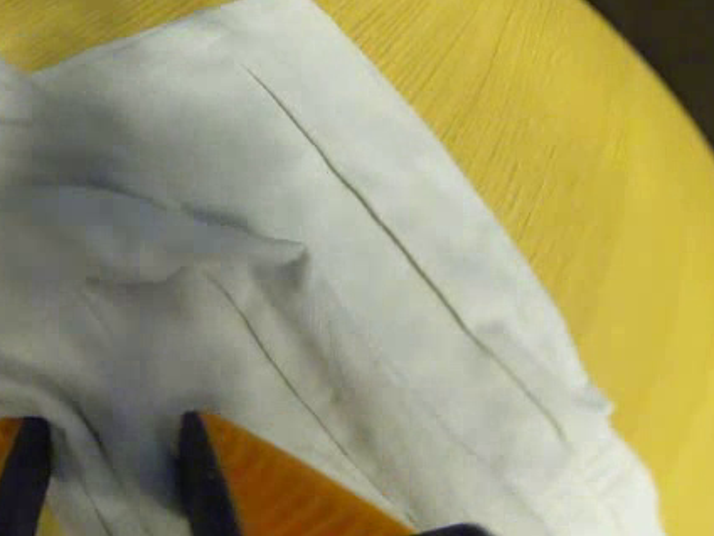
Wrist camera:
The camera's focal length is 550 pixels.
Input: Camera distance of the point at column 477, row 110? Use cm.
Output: Roughly 29.6cm
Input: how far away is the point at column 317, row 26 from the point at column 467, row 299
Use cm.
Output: Roughly 16.2cm
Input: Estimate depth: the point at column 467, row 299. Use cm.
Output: Roughly 23.1cm
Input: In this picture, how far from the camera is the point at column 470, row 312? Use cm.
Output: Roughly 23.0cm
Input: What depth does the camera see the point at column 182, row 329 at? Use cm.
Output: Roughly 16.1cm
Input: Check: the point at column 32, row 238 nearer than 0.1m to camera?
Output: No
